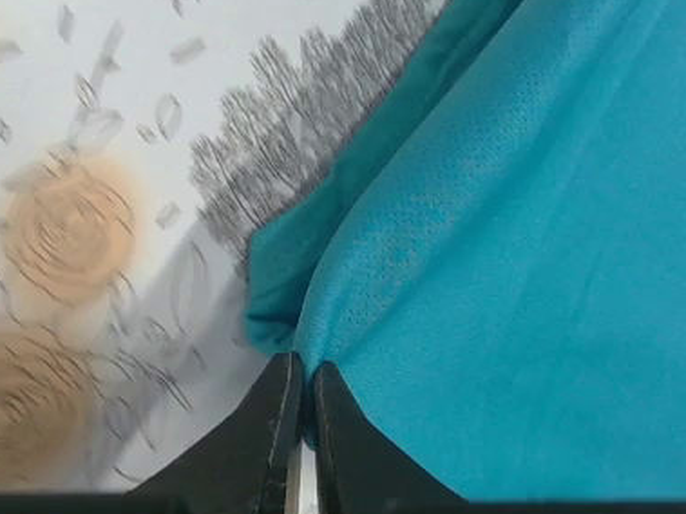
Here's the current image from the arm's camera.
| depth to the surface at column 145, row 433 | 166 mm |
| depth to the surface at column 76, row 250 | 150 mm |
| depth to the surface at column 116, row 460 | 163 mm |
| depth to the surface at column 22, row 346 | 146 mm |
| depth to the surface at column 283, row 138 | 175 mm |
| depth to the surface at column 333, row 100 | 182 mm |
